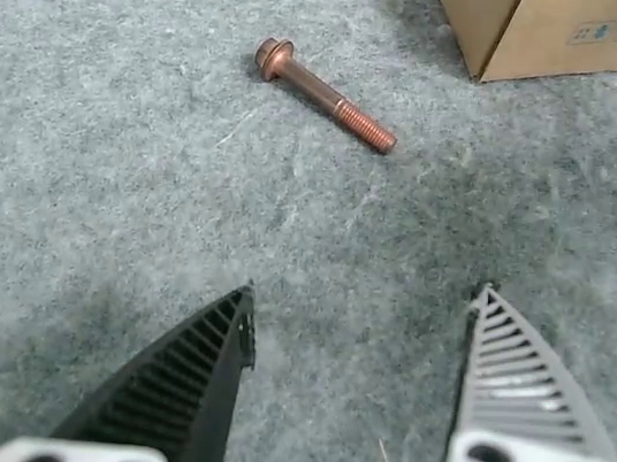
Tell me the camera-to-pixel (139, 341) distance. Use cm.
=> 18.2
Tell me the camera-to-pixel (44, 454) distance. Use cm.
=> 7.3
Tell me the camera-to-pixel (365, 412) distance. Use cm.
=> 17.5
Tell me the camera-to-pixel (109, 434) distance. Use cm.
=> 8.1
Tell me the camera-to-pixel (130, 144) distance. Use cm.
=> 22.3
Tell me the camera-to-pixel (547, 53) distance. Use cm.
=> 23.8
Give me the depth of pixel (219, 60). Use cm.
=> 24.9
